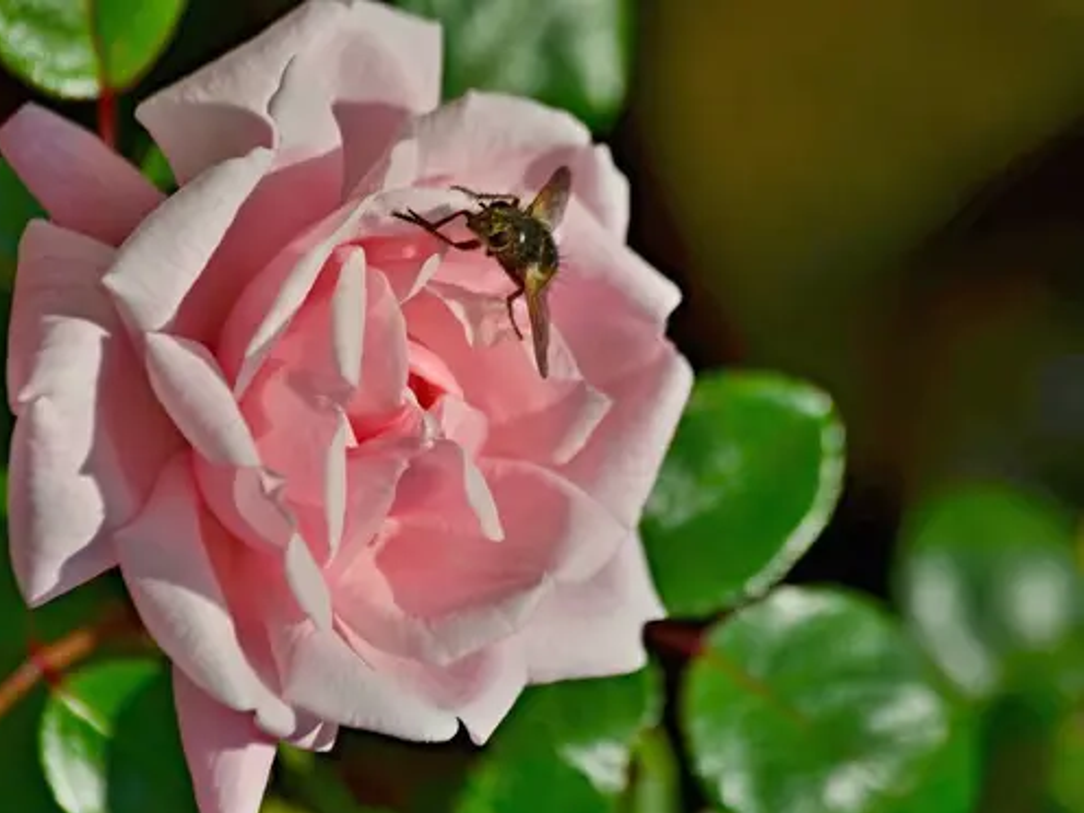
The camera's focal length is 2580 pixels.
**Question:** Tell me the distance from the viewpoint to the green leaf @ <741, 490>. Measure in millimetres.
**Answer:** about 197mm

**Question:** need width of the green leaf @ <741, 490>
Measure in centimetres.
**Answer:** about 1.3cm

